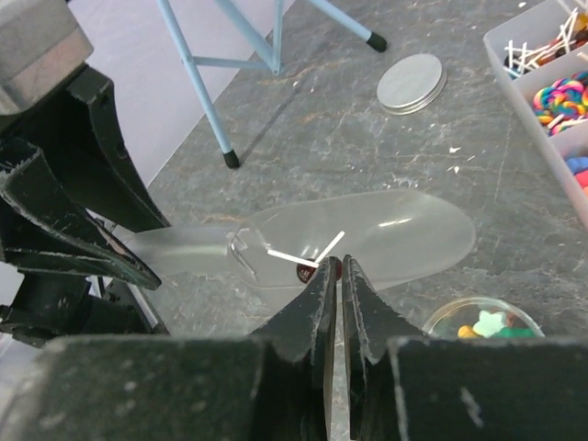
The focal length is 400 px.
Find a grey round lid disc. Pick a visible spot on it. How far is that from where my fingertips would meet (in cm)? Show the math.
Where the fingertips would meet: pixel (339, 266), depth ≈ 15.0 cm
Grey round lid disc: pixel (409, 83), depth ≈ 46.6 cm
Ahead = object depth - fingertip depth = 46.6 - 15.0 = 31.6 cm
Right of the fingertips ≈ 7.9 cm
Down from the fingertips ≈ -18.0 cm
Total distance = √(ahead² + right² + down²) = √(31.6² + 7.9² + (-18.0)²) = 37.2 cm
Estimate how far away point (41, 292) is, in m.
0.422
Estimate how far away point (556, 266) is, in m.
0.301
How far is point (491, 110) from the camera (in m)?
0.401
